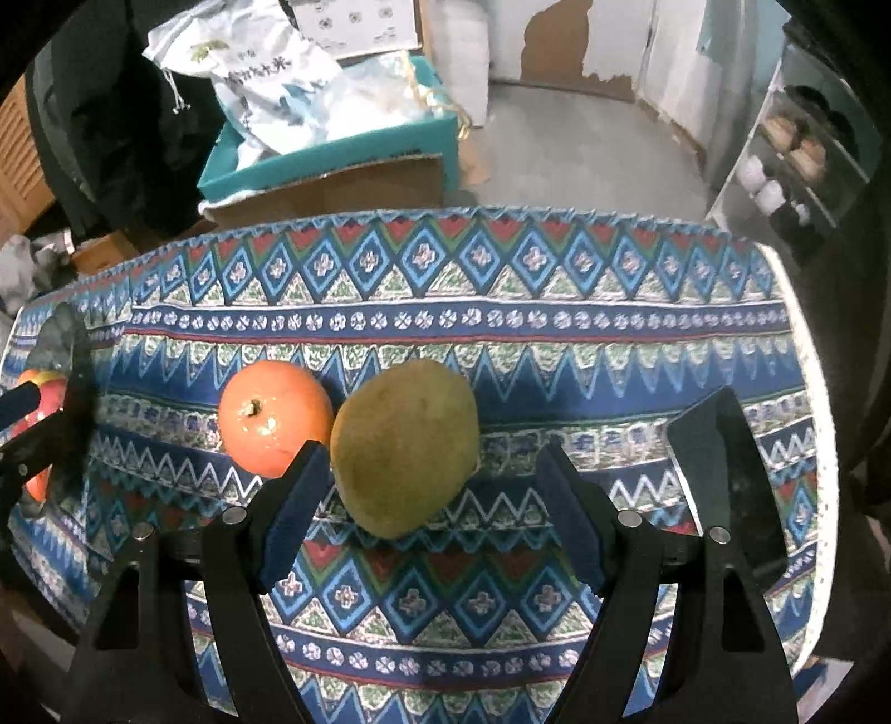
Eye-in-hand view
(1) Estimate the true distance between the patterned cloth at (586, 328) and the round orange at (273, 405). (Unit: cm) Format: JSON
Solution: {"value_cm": 18}
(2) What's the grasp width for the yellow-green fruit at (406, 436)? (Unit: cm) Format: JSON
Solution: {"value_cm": 7}
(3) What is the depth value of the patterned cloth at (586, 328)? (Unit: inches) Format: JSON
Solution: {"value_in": 8}
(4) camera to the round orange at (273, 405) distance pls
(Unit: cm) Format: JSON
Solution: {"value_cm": 14}
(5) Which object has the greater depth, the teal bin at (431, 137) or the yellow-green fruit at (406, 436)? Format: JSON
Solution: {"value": "teal bin"}
